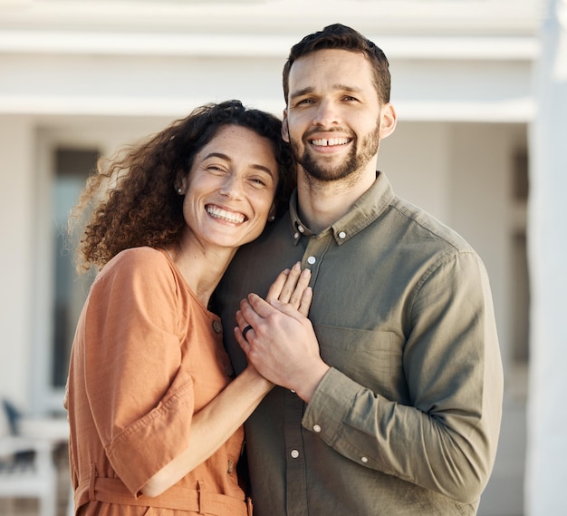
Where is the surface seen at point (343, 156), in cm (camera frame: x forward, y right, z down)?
(208, 15, -25)

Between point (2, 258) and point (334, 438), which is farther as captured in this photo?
point (2, 258)

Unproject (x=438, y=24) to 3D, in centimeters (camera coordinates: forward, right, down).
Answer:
(428, 78, -118)

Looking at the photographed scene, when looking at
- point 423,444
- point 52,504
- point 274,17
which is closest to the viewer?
point 423,444

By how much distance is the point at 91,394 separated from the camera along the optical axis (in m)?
1.86

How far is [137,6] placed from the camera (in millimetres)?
4254

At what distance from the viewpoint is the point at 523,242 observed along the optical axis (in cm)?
712

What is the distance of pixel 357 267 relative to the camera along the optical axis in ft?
6.66

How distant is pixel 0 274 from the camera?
572 cm

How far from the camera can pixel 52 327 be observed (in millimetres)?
6164

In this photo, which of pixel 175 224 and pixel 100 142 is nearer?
pixel 175 224

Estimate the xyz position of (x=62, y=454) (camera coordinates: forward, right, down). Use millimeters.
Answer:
(6219, -1614, 1438)

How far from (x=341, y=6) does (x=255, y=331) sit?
2.73m

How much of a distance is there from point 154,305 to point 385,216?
61 centimetres

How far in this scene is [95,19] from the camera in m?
4.29

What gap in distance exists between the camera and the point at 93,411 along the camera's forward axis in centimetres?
185

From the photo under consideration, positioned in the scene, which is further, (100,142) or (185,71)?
(100,142)

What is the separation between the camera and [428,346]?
188cm

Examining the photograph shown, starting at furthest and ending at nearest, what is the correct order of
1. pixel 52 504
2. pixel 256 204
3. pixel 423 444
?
pixel 52 504
pixel 256 204
pixel 423 444

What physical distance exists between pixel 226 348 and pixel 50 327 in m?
4.22

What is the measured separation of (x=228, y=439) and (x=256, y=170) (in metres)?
0.69

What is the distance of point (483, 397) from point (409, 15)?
9.39 feet

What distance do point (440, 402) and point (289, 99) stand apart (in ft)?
2.80
